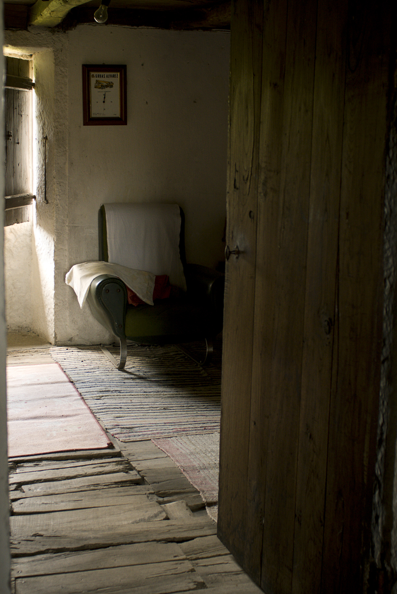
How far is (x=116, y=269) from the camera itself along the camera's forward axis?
14.0 ft

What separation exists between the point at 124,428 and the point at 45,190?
219 centimetres

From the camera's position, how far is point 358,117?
1.37 m

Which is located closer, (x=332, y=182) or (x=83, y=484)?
(x=332, y=182)

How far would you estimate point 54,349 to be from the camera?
4561mm

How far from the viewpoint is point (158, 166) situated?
472 centimetres

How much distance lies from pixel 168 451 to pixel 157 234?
206cm

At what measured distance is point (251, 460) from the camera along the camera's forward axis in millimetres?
1904

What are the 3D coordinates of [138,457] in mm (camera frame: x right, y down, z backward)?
(-267, 710, -2781)

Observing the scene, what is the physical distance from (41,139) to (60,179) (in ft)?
1.27

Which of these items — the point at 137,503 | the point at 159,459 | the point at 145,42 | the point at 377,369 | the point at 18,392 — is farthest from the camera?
the point at 145,42

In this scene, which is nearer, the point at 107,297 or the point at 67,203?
the point at 107,297

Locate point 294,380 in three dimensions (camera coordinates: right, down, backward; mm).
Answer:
(253, 222, -1663)

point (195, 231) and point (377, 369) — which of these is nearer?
point (377, 369)

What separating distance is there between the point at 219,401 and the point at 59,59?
2.63 meters

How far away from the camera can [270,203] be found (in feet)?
5.69

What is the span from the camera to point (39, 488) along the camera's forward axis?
95.0 inches

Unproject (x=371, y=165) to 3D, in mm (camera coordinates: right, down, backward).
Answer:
(370, -281, -1335)

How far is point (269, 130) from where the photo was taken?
5.64ft

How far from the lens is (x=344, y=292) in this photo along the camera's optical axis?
1.44m

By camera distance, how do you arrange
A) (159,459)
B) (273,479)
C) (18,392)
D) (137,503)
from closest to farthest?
(273,479), (137,503), (159,459), (18,392)

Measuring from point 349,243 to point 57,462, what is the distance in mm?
1728

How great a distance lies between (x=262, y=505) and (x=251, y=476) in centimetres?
9
